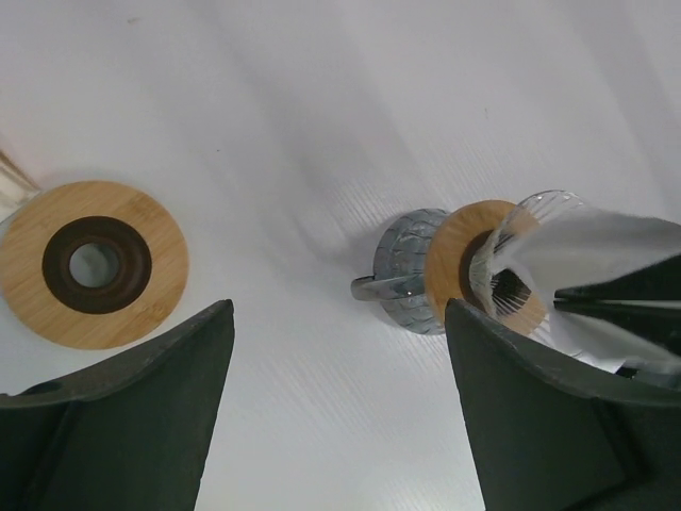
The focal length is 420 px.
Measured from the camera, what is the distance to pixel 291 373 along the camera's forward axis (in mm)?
341

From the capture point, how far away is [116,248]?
29.0 centimetres

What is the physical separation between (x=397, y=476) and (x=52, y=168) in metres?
0.370

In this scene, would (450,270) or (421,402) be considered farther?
(421,402)

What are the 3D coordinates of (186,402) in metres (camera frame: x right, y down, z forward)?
(-0.040, 0.037, 0.105)

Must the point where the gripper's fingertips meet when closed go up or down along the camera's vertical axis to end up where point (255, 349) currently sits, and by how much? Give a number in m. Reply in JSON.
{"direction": "down", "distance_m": 0.055}

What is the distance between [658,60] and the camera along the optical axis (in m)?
0.475

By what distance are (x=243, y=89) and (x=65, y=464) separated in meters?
0.323

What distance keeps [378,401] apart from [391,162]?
8.33 inches

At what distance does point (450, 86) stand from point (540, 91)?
4.15 inches

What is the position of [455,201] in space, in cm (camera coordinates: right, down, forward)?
(10.5, -5.4, 39.0)

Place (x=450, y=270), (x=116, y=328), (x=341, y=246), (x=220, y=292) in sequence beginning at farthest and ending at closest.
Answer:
(x=341, y=246) > (x=220, y=292) > (x=116, y=328) > (x=450, y=270)

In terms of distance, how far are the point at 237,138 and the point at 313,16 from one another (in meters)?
0.128

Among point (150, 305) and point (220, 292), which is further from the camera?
point (220, 292)

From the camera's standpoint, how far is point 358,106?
36.3 cm

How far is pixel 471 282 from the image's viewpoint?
0.883 ft

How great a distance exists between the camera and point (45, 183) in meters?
0.292

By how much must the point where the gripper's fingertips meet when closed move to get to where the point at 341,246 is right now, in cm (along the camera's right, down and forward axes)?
(-0.1, -2.8, 20.6)

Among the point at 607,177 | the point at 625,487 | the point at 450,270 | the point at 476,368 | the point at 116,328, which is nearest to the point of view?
the point at 625,487

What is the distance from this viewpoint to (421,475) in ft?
1.230

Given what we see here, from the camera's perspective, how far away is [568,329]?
0.221m

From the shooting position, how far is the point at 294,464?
340mm

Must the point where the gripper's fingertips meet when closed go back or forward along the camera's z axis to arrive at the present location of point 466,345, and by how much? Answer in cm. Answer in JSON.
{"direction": "back", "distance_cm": 2.3}

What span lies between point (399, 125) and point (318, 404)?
254mm

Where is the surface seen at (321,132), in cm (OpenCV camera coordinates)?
(-1.9, -10.7, 35.3)

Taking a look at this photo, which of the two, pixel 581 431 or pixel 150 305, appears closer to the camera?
pixel 581 431

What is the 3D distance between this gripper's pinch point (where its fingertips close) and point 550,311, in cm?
14.1
